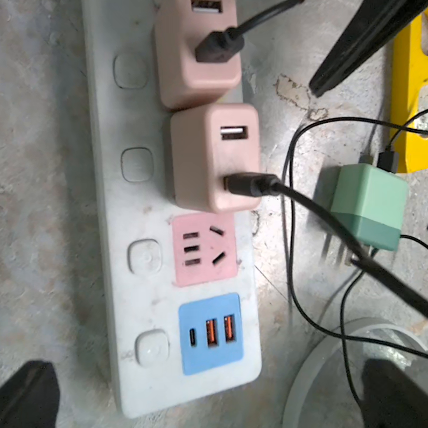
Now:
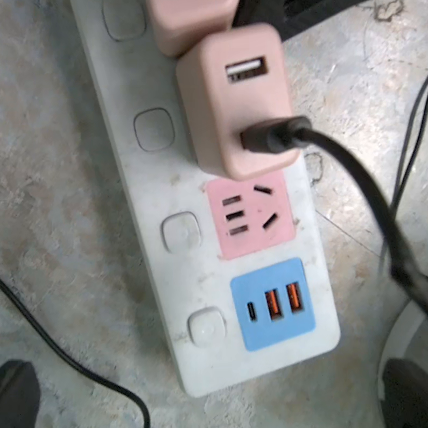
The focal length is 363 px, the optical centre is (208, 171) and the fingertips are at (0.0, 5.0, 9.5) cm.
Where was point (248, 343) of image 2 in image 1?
[185, 367]
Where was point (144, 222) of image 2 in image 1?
[113, 242]
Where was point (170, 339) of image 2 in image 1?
[117, 357]
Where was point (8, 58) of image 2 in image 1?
[9, 78]
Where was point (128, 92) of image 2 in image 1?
[123, 129]
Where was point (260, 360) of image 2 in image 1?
[193, 385]
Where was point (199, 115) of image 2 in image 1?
[187, 159]
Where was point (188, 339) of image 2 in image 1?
[134, 358]
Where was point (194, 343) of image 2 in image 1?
[139, 362]
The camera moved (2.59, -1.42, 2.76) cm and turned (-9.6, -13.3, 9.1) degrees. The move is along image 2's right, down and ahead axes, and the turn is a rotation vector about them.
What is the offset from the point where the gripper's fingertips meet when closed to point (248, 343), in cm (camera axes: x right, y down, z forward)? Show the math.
Same point in image 1: (185, 367)
Lens distortion: small
With the camera's turn undone = (185, 367) rotated by (9.6, 13.3, -9.1) degrees = (294, 292)
Shift in y = 292 - 343 = -51 px
Pixels from centre = 292 - 171 = 121 px
Depth = (focal length × move down - pixels from centre × move ahead) / shift = (363 × (-1.42) - 121 × 2.76) / (-51) = (-515.46 - 333.96) / (-51) = -849.42 / (-51) = 16.7 cm
Right of the camera ≈ 1.8 cm
Down from the camera ≈ 7.4 cm
From the fingertips = (right, down, depth) - fingertips = (1.8, 7.4, 16.7) - (0.0, 5.0, 9.5) = (1.8, 2.4, 7.2) cm
Between the fingers? no
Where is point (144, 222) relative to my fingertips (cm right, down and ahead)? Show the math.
Same point in image 1: (113, 242)
Lens distortion: small
With the camera's turn undone = (113, 242) rotated by (9.6, 13.3, -9.1) degrees = (207, 186)
Shift in x = 207 - 144 = 63 px
Pixels from centre = 207 - 208 = -1 px
Depth = (focal length × move right - pixels from centre × move ahead) / shift = (363 × 2.59 - (-1) × 2.76) / 63 = (940.17 - (-2.76)) / 63 = 942.93 / 63 = 15.0 cm
Right of the camera ≈ -2.7 cm
Down from the camera ≈ 1.9 cm
From the fingertips = (right, down, depth) - fingertips = (-2.7, 1.9, 15.0) - (0.0, 5.0, 9.5) = (-2.7, -3.1, 5.5) cm
Between the fingers? no
